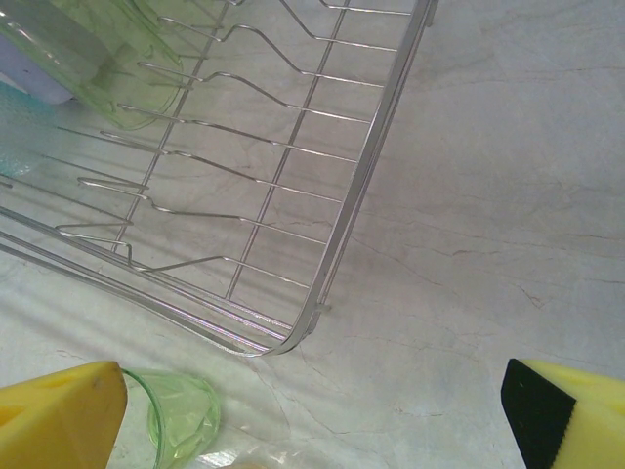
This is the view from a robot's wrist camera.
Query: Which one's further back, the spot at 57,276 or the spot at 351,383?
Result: the spot at 57,276
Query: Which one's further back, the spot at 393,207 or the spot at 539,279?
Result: the spot at 393,207
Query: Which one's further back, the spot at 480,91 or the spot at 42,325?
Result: the spot at 42,325
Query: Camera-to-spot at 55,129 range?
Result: around 35.8 cm
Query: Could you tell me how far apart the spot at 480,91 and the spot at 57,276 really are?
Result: around 38.3 cm
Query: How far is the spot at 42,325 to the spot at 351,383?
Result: around 27.3 cm
